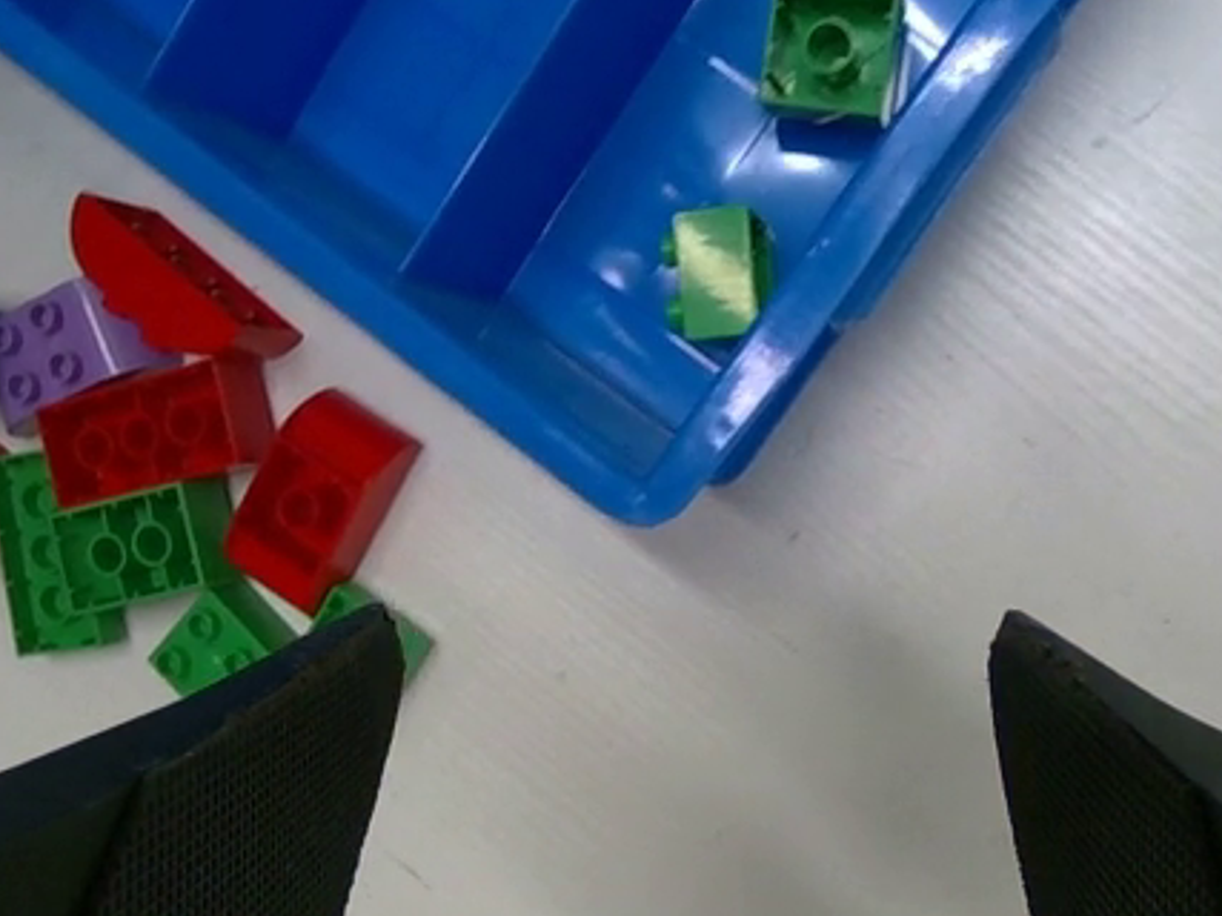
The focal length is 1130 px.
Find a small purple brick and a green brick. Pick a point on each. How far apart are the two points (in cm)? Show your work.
Small purple brick: at (61, 344), depth ≈ 33.2 cm
Green brick: at (24, 508), depth ≈ 34.7 cm
Gap across the image ≈ 5.3 cm
Depth gap = 34.7 - 33.2 = 1.5 cm
Distance = sqrt(gap across the image^2 + depth gap^2) = sqrt(5.3^2 + 1.5^2) = 5.5 cm
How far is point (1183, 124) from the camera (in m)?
0.29
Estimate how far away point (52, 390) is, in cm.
33.3
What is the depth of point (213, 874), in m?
0.10
